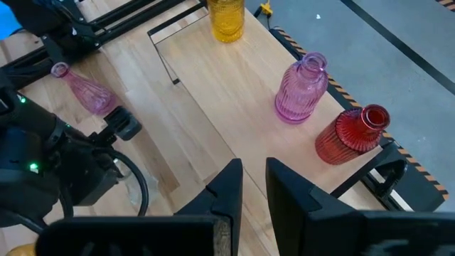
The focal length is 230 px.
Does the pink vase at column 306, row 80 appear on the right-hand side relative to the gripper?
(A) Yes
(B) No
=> (A) Yes
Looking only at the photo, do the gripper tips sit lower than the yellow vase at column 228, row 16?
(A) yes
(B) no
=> (A) yes
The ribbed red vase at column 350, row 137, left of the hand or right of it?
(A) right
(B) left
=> (A) right
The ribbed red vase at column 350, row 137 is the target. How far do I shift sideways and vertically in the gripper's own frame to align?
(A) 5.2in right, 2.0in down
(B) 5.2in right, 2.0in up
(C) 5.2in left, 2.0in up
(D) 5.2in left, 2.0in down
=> (A) 5.2in right, 2.0in down
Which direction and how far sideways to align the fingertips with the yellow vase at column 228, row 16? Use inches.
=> 0.7in left
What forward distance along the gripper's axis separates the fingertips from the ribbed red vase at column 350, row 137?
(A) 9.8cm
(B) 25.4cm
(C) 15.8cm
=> (C) 15.8cm
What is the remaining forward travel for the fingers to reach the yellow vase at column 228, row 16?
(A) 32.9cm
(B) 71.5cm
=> (A) 32.9cm
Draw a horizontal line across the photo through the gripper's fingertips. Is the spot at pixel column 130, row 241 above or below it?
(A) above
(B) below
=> (B) below
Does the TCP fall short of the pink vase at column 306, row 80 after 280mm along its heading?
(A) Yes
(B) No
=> (B) No
